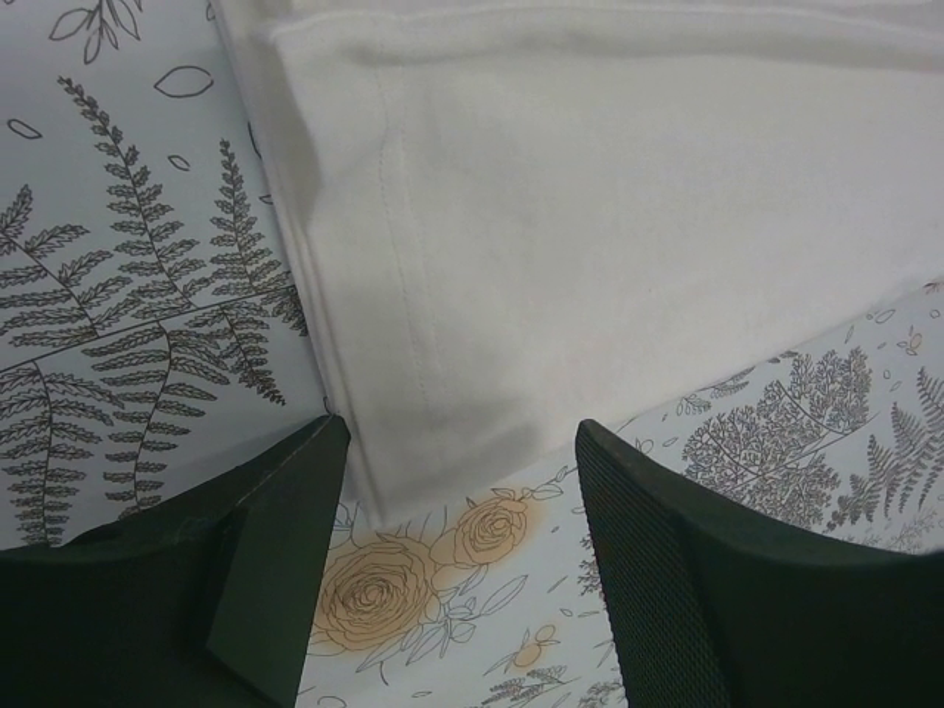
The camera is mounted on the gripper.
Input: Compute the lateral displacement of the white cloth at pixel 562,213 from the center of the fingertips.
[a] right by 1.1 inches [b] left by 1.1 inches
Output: [a] right by 1.1 inches
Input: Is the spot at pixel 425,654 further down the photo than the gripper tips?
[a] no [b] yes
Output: [b] yes
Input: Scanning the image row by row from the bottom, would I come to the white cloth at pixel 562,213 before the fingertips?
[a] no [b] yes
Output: [a] no
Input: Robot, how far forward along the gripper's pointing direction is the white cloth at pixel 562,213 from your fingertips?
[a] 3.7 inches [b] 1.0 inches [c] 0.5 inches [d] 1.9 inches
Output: [d] 1.9 inches
